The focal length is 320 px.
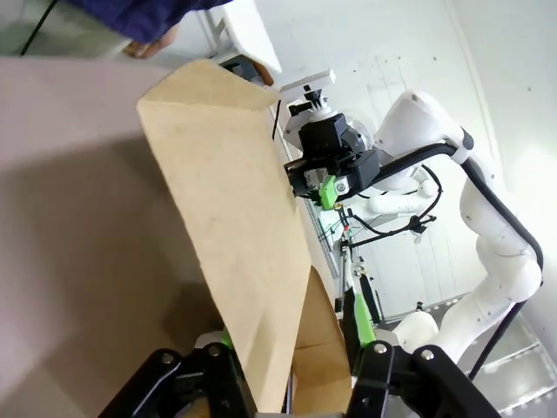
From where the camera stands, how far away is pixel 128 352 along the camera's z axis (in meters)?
0.184

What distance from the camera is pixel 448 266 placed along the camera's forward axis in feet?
11.081

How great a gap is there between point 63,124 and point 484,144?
3.583 meters

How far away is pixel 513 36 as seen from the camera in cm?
166.6

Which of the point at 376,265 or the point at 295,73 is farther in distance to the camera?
the point at 376,265

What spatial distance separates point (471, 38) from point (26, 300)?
344.4 centimetres

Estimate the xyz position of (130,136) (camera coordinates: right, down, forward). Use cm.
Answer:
(-13.1, -6.8, 25.1)

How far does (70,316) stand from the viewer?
0.495ft

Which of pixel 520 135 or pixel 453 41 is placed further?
pixel 453 41

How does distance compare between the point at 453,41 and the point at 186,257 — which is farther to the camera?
the point at 453,41

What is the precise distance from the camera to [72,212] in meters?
0.176

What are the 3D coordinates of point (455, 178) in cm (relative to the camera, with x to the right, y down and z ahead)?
(188.5, -37.1, 299.2)

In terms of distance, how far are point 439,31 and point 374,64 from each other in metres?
0.793

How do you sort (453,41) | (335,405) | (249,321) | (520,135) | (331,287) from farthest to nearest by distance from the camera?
(453,41) > (520,135) > (331,287) > (335,405) > (249,321)

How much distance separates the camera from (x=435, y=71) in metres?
2.658

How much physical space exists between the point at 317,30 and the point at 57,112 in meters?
3.090

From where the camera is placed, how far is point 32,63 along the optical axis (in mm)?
154

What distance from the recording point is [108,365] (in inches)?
6.44

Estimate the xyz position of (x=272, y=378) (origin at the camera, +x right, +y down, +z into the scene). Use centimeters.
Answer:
(-0.3, 8.4, 14.6)

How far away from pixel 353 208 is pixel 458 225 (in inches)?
80.80

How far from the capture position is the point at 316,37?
8.950ft

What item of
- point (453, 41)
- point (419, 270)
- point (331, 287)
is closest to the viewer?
point (331, 287)

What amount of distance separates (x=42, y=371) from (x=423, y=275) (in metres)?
3.903
